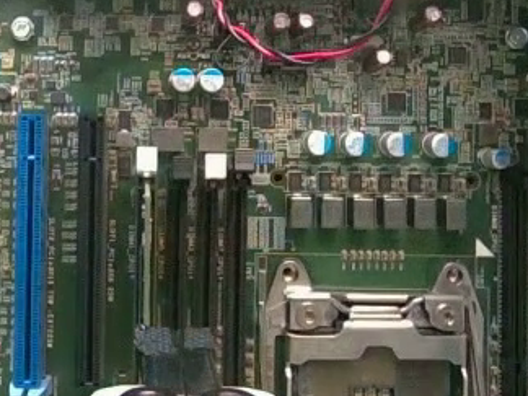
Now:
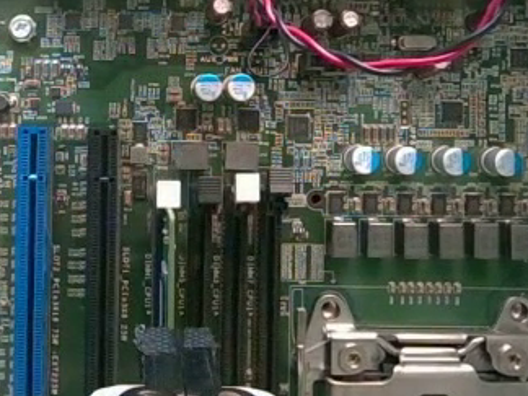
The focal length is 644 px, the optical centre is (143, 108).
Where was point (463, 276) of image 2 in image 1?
[406, 244]
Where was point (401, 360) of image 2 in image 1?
[351, 317]
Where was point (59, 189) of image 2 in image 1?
[54, 169]
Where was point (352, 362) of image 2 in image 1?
[308, 319]
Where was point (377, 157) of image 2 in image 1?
[329, 140]
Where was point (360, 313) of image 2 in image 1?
[317, 277]
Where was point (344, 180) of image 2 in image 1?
[302, 161]
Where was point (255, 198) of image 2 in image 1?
[222, 175]
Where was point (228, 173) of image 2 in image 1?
[201, 154]
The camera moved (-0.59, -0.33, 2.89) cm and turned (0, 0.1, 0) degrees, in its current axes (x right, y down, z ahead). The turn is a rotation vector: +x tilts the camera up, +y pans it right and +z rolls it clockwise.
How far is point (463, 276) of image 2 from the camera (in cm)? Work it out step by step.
Match in image 1: (406, 244)
Lens distortion: small
Corrected for the turn = (406, 244) rotated by (0, -0.1, 0) degrees = (405, 244)
Parallax in x = 405 - 463 = -58 px
Pixels from centre = 405 - 143 = 262 px
Depth = (focal length * move right - pixels from centre * move ahead) / parallax = (644 * (-0.59) - 262 * 2.89) / (-58) = (-379.96 - 757.18) / (-58) = -1137.14 / (-58) = 19.6 cm
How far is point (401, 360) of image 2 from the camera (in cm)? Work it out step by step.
Match in image 1: (351, 317)
Lens distortion: small
Corrected for the turn = (351, 317) rotated by (0, -0.1, 0) degrees = (350, 317)
Parallax in x = 350 - 401 = -51 px
Pixels from centre = 350 - 143 = 207 px
Depth = (focal length * move right - pixels from centre * move ahead) / parallax = (644 * (-0.59) - 207 * 2.89) / (-51) = (-379.96 - 598.23) / (-51) = -978.19 / (-51) = 19.2 cm
